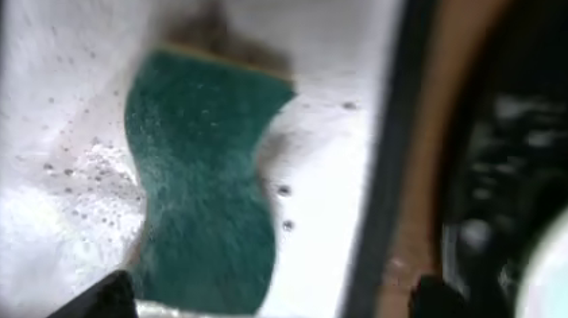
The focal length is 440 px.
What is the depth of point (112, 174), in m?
0.201
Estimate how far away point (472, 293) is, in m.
0.253
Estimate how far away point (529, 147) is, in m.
0.246
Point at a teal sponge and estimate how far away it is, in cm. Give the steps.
Position in the image: (209, 173)
Endpoints: (185, 308), (215, 61)
Span in pixels = √((215 - 185)² + (308 - 61)²) = 249 px
True span ≈ 11.2 cm
Distance = focal length × true span / span in pixels = 440 × 11.2 / 249 = 19.8 cm
